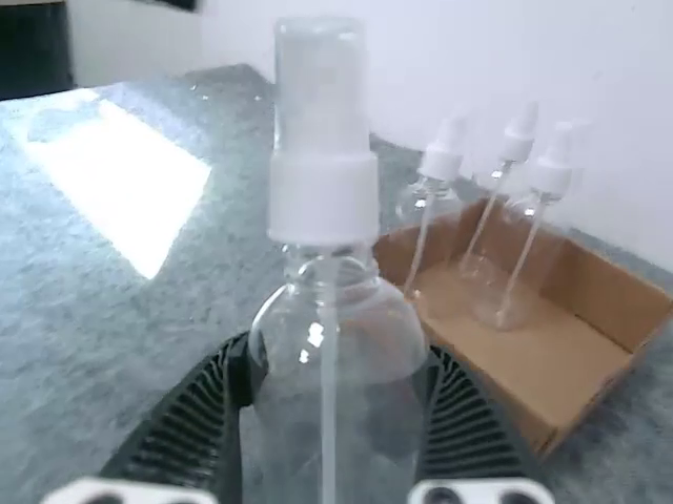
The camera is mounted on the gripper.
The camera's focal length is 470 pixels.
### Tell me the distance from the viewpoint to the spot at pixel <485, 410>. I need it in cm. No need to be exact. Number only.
10

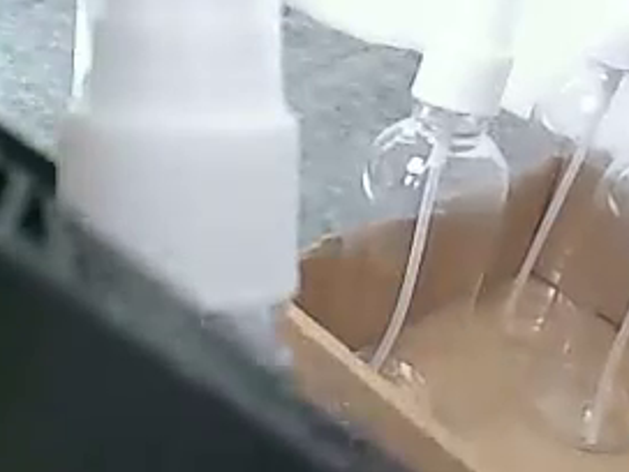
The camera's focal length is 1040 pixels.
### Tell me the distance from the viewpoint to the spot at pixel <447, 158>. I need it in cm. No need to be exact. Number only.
30

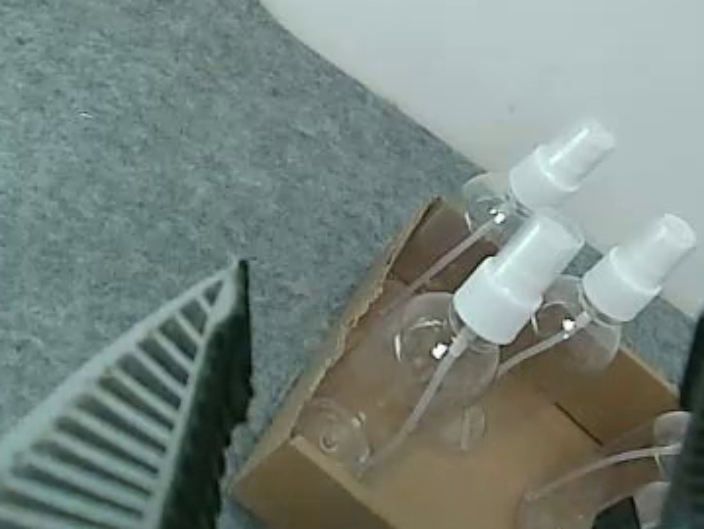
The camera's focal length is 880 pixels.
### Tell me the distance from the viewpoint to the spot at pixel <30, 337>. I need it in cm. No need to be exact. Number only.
34

